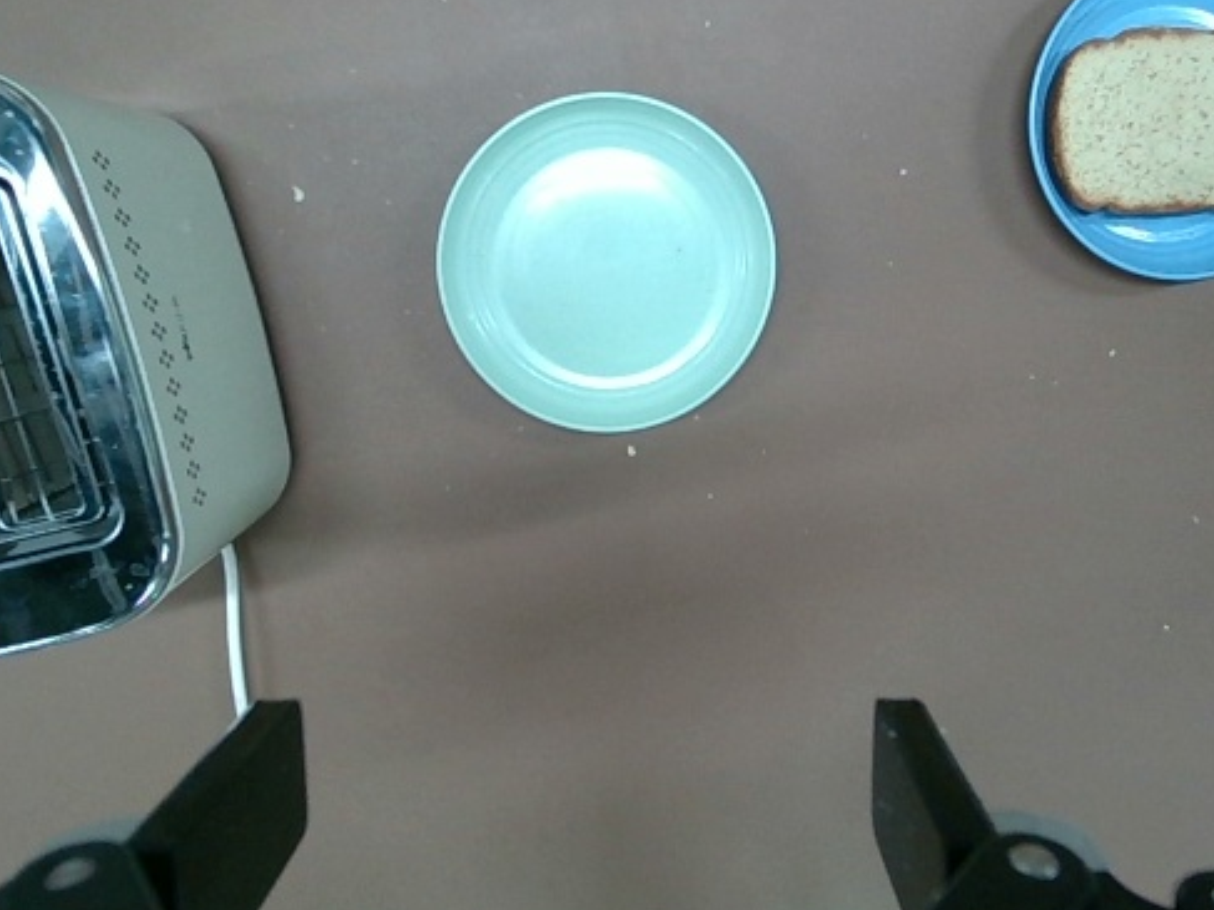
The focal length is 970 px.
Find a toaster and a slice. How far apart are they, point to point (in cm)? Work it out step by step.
Toaster: pixel (43, 230), depth: about 39.4 cm
Slice: pixel (1162, 113), depth: about 56.9 cm
Gap in the image plane: about 56.1 cm
Depth gap = 56.9 - 39.4 = 17.5 cm
Total distance = sqrt(gap in the image plane^2 + depth gap^2) = sqrt(56.1^2 + 17.5^2) = 58.8 cm
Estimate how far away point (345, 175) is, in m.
0.575
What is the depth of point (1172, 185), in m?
0.575
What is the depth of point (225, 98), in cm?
56.5
